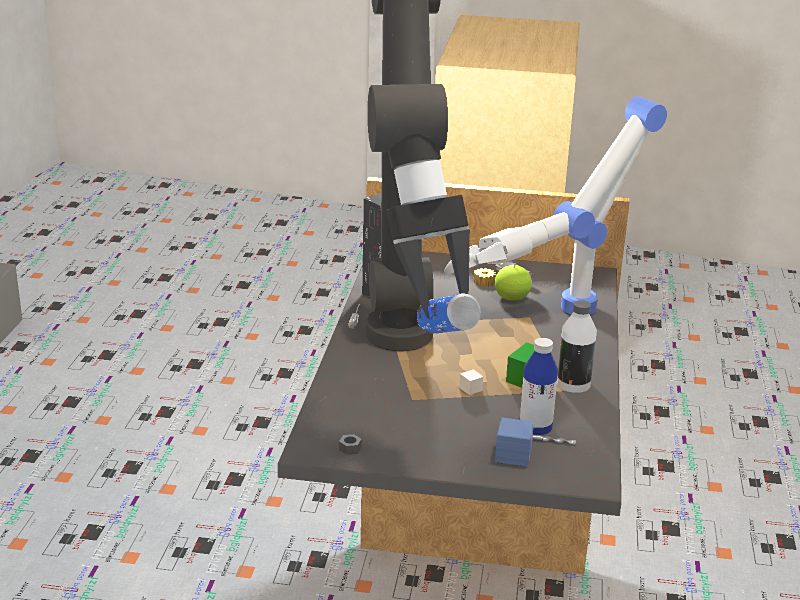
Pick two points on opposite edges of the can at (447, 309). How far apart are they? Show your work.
Physical size ≈ 5.1 cm
Edge pixels: (446, 297), (451, 331)
Size in pixels = √((451 − 446)² + (331 − 297)²) = 34 px
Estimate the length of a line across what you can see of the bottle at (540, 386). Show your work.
Physical size ≈ 5.2 cm
Edge pixels: (523, 384), (555, 388)
Size in pixels = √((555 − 523)² + (388 − 384)²) = 32 px
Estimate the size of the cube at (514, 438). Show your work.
Physical size ≈ 7.2 cm
Edge pixels: (511, 464), (517, 420)
Size in pixels = √((517 − 511)² + (464 − 420)²) = 44 px
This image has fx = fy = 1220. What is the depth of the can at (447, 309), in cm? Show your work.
Distance = focal length × physical size ÷ size in pixels = 1220 × 5.1 ÷ 34 = 183.0 cm
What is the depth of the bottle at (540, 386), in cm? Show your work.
Distance = focal length × physical size ÷ size in pixels = 1220 × 5.2 ÷ 32 = 198.2 cm
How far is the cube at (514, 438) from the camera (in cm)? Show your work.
Distance = focal length × physical size ÷ size in pixels = 1220 × 7.2 ÷ 44 = 199.6 cm
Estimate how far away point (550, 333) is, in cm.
235.9
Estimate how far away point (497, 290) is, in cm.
246.6
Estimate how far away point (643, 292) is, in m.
4.453
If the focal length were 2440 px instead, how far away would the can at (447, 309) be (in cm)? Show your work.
Distance = focal length × physical size ÷ size in pixels = 2440 × 5.1 ÷ 34 = 366.0 cm
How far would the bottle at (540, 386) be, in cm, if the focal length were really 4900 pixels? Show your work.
Distance = focal length × physical size ÷ size in pixels = 4900 × 5.2 ÷ 32 = 796.2 cm
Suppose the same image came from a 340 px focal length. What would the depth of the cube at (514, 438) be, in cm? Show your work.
Distance = focal length × physical size ÷ size in pixels = 340 × 7.2 ÷ 44 = 55.6 cm
